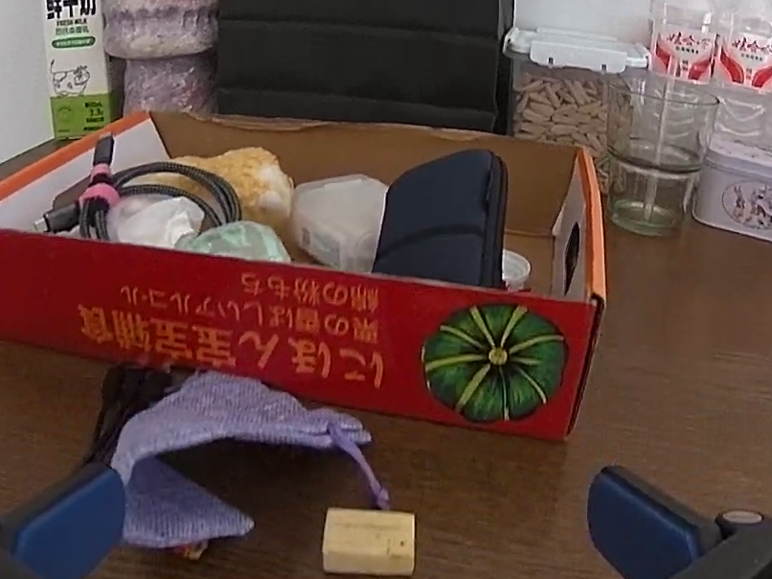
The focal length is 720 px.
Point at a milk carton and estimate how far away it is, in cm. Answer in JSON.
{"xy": [72, 37], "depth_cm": 66.4}
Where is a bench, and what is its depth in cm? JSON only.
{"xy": [739, 473], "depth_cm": 27.8}
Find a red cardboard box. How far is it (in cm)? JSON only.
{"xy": [261, 337], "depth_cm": 30.8}
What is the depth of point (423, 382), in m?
0.299
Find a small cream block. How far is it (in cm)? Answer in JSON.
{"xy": [369, 540], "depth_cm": 23.4}
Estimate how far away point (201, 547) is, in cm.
23.8
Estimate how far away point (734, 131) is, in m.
0.558
